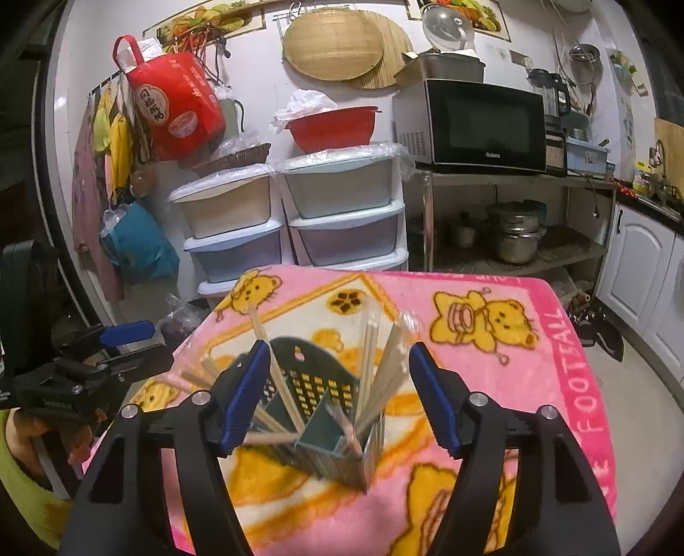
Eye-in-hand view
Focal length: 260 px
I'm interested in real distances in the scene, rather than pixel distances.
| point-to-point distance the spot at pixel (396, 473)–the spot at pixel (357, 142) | 30.5 inches |
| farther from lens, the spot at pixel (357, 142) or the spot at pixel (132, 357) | the spot at pixel (357, 142) |
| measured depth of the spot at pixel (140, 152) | 31.4 inches |
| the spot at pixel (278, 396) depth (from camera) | 10.0 inches |
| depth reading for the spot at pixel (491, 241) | 35.8 inches |
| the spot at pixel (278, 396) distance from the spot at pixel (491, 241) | 38.5 inches |
